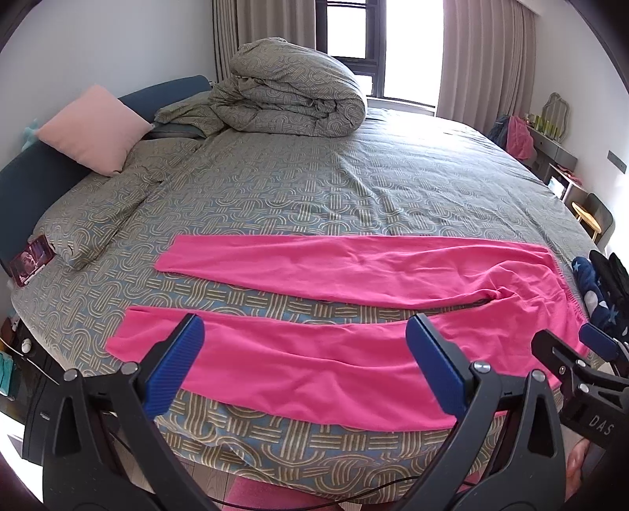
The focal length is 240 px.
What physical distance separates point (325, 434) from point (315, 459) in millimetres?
32

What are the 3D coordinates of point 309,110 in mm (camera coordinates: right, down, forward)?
(20, -545, 838)

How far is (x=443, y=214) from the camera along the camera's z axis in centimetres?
48.7

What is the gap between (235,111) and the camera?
90.5 centimetres

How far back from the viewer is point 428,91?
6.362 ft

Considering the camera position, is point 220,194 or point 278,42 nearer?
point 220,194

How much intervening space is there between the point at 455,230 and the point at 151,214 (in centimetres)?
70.6

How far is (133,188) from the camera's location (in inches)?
21.44

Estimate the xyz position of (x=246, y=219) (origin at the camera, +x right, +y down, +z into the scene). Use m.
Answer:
(-0.120, -0.063, 0.490)

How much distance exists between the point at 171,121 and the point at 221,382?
3.622 feet

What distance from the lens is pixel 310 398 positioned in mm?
228

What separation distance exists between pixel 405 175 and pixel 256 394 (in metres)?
0.636

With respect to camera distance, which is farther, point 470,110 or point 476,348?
point 470,110

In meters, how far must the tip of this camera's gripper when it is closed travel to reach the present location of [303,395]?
0.158

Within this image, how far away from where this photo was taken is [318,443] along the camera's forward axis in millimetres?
197

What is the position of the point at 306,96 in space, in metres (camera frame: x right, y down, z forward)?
(0.008, -0.590, 0.799)

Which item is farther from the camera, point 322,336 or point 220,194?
point 220,194

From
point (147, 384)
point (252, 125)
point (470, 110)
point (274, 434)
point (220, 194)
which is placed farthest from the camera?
point (470, 110)

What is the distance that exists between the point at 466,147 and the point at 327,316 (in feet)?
3.529

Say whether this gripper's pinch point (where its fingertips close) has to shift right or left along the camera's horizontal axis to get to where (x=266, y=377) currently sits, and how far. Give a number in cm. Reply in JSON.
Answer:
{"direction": "left", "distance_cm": 4.2}

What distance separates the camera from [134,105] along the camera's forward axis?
2.596 ft

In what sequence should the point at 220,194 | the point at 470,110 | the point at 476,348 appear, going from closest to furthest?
the point at 476,348 < the point at 220,194 < the point at 470,110

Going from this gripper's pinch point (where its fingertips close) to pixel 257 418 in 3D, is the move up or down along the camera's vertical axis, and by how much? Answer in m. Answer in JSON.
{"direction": "down", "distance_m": 0.148}

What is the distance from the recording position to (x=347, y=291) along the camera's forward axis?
34.2 centimetres

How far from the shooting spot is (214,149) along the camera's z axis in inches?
31.28

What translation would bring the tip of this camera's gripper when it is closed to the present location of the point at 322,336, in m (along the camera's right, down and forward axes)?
(0.023, 0.072, 0.159)

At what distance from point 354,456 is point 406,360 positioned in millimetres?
129
